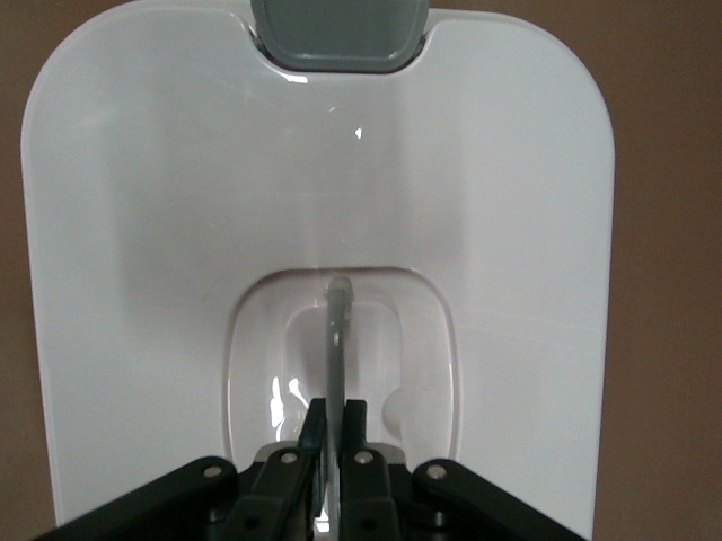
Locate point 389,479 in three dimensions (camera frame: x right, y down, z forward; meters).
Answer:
(0.007, 0.053, 0.113)

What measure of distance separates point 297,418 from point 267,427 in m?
0.012

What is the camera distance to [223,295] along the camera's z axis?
0.551 feet

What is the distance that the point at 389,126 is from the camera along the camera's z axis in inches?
6.29

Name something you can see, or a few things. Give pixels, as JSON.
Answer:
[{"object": "clear handle", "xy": [337, 338]}]

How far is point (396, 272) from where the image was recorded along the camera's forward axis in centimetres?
17.2

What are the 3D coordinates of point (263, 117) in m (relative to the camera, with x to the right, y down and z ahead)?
(-0.037, -0.057, 0.157)

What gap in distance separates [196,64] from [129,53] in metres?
0.023

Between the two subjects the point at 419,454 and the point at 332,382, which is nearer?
the point at 332,382

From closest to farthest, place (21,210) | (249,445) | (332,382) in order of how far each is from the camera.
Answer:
1. (332,382)
2. (249,445)
3. (21,210)

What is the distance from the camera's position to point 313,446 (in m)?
0.128

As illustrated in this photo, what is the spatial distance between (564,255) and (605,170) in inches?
1.44

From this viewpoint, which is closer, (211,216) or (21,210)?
(211,216)

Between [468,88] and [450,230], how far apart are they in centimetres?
5.3

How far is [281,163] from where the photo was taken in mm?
161

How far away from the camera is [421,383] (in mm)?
176

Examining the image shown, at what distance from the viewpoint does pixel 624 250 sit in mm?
406

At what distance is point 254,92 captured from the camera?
15.6 centimetres
